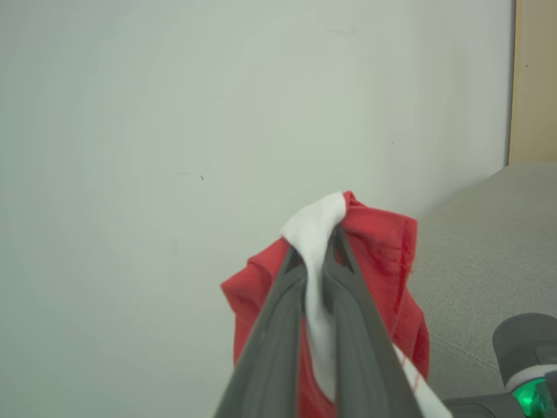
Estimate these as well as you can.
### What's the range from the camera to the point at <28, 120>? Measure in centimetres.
41.4 cm

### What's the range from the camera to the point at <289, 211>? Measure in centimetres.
67.4 cm

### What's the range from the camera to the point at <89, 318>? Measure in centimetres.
48.7 cm

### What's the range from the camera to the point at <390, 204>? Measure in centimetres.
86.6 cm

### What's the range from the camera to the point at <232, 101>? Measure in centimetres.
56.4 cm

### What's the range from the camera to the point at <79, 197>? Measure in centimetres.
46.0 cm

